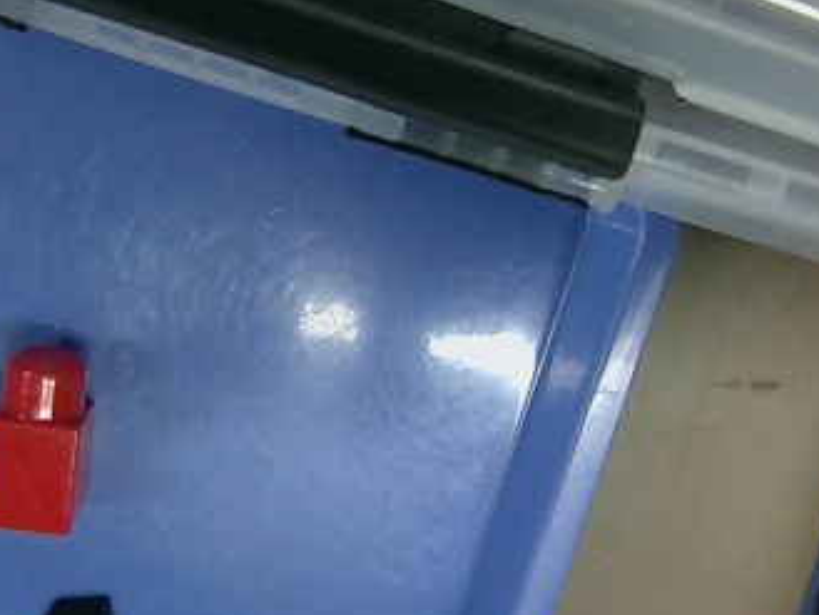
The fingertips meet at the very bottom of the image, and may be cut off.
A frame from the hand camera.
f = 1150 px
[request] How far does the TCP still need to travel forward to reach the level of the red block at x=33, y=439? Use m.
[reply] approx. 0.215 m
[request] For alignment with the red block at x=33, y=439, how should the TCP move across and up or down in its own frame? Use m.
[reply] left: 0.126 m / down: 0.045 m
